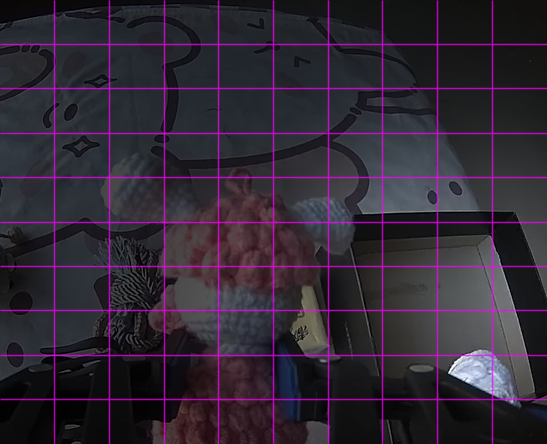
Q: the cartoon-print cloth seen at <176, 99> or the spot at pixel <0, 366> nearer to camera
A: the spot at pixel <0, 366>
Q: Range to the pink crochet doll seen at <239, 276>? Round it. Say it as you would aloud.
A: thirteen centimetres
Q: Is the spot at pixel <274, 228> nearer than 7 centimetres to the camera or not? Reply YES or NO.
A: NO
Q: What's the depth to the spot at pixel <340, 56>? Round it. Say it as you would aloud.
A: fifty-six centimetres
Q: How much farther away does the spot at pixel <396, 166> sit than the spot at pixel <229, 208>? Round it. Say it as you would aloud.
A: thirty-three centimetres
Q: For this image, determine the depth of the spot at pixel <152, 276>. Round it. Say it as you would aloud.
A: thirty-one centimetres
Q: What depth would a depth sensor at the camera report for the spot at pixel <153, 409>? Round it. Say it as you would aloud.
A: ten centimetres
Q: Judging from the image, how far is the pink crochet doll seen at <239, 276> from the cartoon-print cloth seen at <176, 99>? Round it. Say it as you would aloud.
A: thirty-seven centimetres
